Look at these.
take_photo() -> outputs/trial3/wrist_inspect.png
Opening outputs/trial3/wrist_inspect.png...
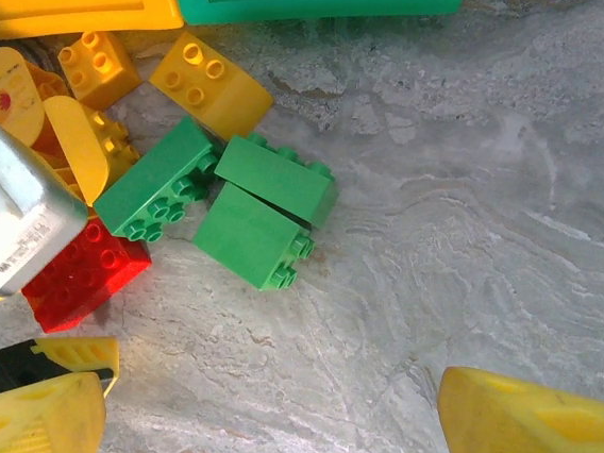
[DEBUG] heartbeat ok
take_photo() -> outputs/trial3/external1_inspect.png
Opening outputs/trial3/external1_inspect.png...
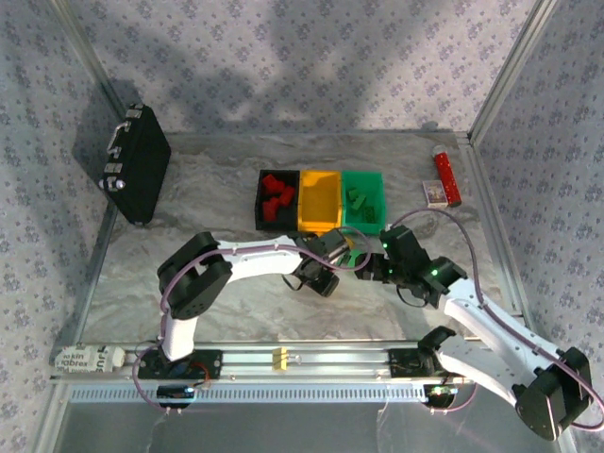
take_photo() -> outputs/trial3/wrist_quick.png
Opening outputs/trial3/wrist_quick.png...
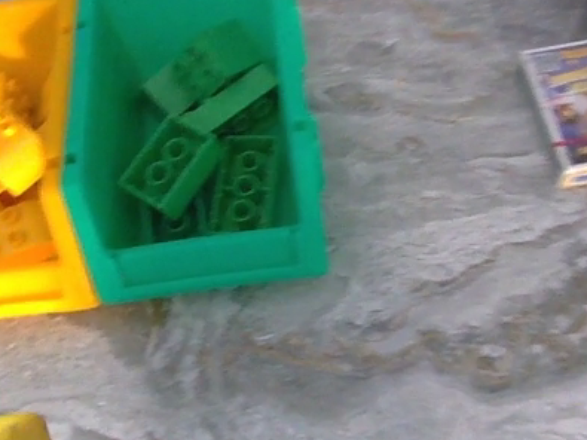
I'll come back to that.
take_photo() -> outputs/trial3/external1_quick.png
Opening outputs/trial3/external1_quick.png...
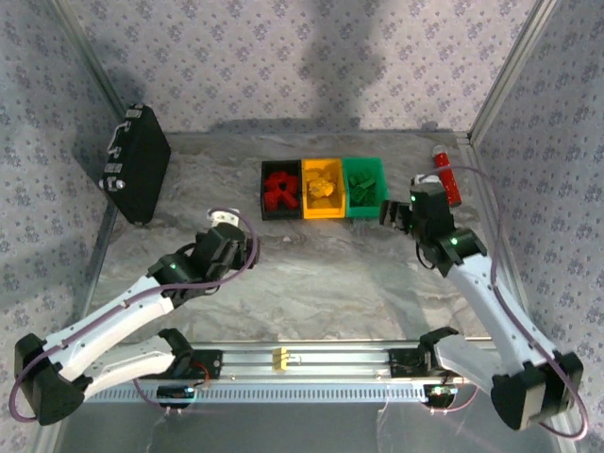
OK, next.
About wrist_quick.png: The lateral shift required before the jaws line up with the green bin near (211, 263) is 57 mm to the left.
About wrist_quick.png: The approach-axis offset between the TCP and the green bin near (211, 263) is 187 mm.
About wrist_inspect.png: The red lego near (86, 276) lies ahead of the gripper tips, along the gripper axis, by 111 mm.
